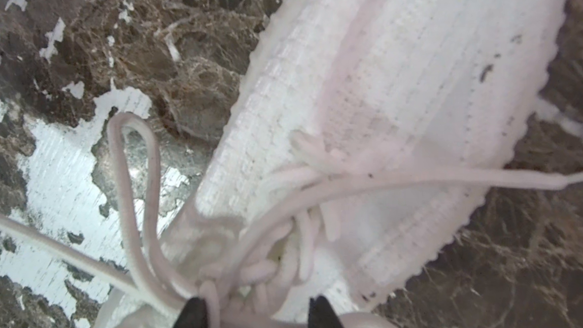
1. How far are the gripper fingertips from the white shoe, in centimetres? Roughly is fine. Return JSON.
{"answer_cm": 8}
